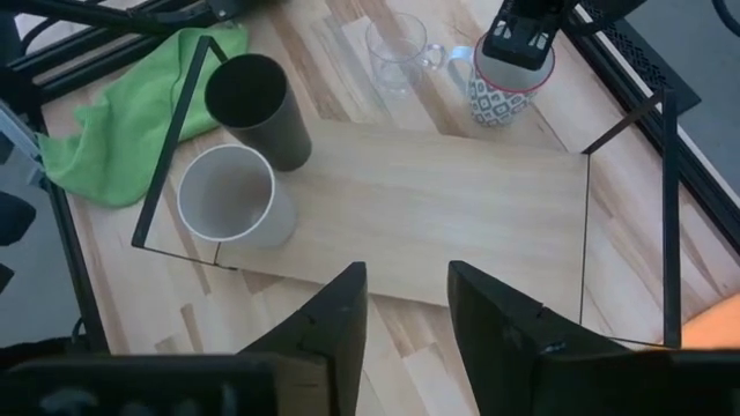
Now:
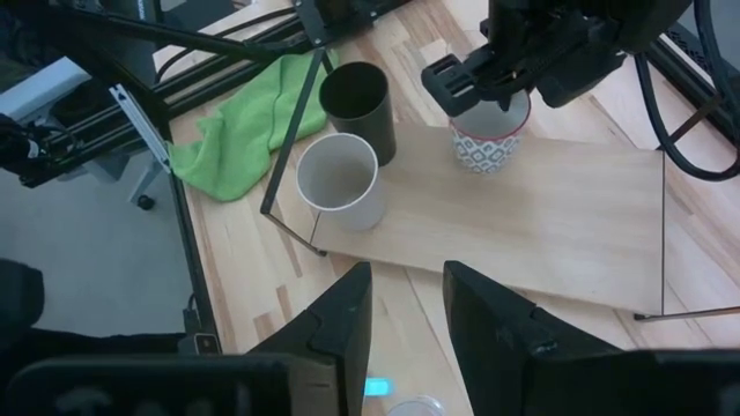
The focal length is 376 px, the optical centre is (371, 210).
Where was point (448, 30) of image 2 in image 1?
[372, 6]
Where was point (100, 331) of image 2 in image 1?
[4, 331]
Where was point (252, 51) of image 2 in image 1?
[139, 23]
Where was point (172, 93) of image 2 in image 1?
[44, 70]
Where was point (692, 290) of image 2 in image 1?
[607, 297]
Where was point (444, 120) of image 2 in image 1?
[366, 113]
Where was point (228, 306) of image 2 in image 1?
[124, 331]
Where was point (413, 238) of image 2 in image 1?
[329, 252]
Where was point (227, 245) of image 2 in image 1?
[120, 259]
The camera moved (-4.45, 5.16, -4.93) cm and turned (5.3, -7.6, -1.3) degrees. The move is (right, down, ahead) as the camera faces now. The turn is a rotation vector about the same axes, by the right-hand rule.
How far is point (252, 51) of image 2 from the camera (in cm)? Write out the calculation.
In image 1: (139, 23)
Lens distortion: small
Without the rotation = (139, 23) rotated by (-5.3, 7.6, 1.3) degrees = (214, 71)
Disparity in x = 214 - 252 = -38 px
Pixels from centre = 214 - 371 = -157 px
Depth = (focal length * move right - pixels from centre * move ahead) / disparity = (376 * (-4.45) - (-157) * (-4.93)) / (-38) = (-1673.2 - 774.01) / (-38) = -2447.21 / (-38) = 64.4 cm
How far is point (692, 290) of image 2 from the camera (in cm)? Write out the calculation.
In image 1: (607, 297)
Lens distortion: small
Without the rotation = (607, 297) rotated by (-5.3, 7.6, 1.3) degrees = (689, 352)
Disparity in y = 352 - 290 = 62 px
Pixels from centre = 352 - 210 = 142 px
Depth = (focal length * move down - pixels from centre * move ahead) / disparity = (376 * 5.16 - 142 * (-4.93)) / 62 = (1940.16 - (-700.06)) / 62 = 2640.22 / 62 = 42.6 cm
